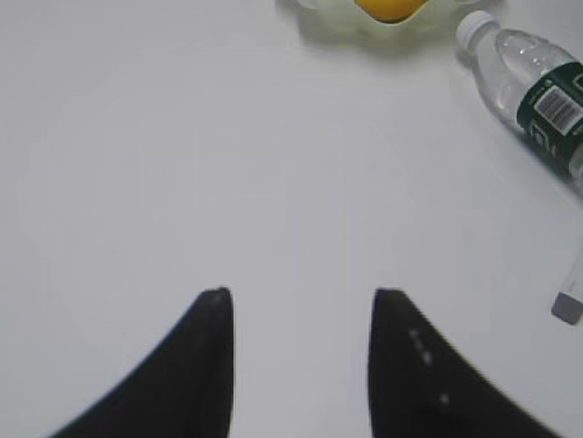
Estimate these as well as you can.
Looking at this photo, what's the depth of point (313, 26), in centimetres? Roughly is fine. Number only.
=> 55
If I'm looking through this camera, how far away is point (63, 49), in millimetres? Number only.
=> 550
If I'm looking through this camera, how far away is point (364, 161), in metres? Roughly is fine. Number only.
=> 0.46
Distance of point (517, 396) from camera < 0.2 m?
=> nope
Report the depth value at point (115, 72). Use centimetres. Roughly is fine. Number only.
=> 53
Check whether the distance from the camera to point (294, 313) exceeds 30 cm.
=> yep
